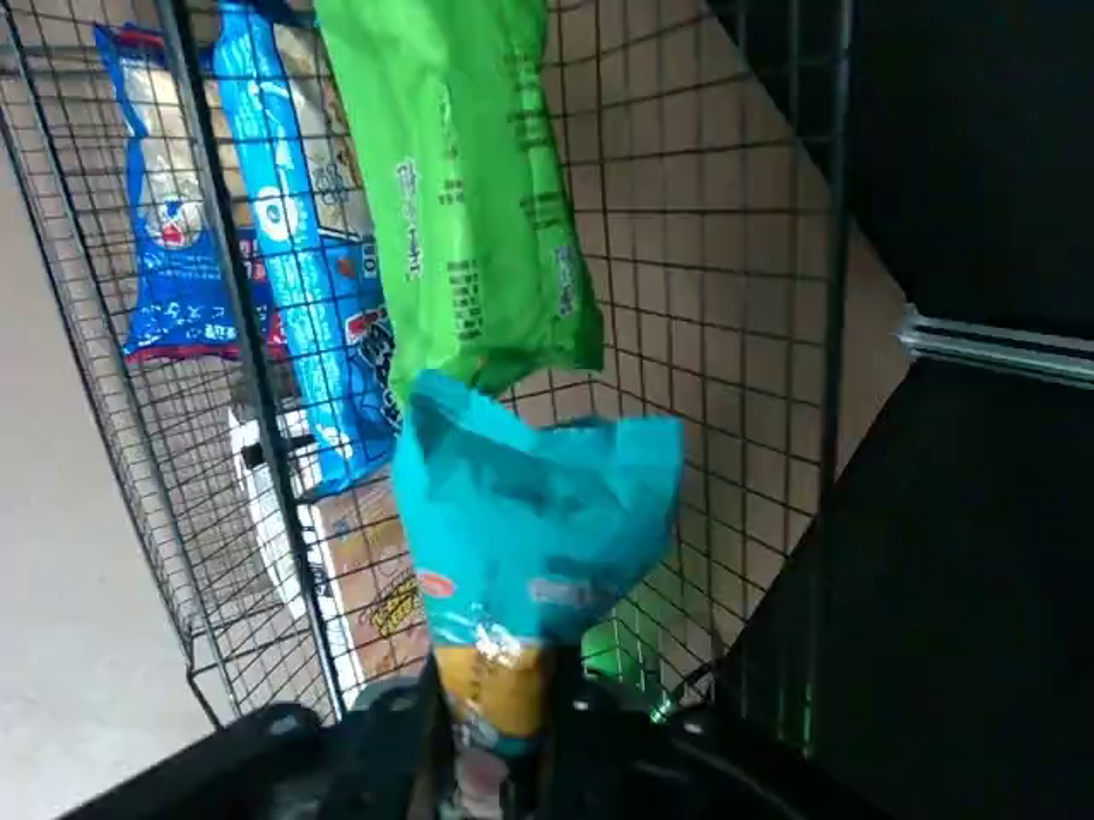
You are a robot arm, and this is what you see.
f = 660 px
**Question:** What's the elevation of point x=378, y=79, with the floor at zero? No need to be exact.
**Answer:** Its height is 12 inches.

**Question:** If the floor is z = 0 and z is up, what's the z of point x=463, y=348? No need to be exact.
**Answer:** It's 13 inches up.

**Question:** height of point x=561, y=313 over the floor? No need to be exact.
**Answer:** Its height is 13 inches.

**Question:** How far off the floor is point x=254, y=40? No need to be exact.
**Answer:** It's 8 inches up.

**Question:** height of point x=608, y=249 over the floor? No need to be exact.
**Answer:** It's 0 inches up.

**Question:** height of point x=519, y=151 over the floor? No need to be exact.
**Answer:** Its height is 13 inches.

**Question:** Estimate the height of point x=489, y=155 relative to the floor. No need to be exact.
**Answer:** Its height is 13 inches.

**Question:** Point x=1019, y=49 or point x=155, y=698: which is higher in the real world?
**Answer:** It's point x=1019, y=49.

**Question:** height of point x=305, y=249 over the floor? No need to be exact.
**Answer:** It's 8 inches up.

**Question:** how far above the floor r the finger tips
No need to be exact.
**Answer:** I'd estimate 16 inches.

